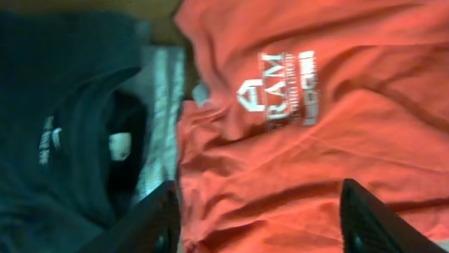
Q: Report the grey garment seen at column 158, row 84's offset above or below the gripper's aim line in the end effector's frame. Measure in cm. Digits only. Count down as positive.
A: 8.1
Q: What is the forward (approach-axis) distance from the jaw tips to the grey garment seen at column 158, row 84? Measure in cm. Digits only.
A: 24.6
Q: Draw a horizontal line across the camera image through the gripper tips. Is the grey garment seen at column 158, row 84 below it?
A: nope
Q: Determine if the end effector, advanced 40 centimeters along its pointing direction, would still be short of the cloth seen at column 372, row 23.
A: nope
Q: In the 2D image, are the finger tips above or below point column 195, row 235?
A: above
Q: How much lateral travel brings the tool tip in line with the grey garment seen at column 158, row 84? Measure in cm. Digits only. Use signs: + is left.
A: 11.8
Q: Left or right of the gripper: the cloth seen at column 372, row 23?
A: right
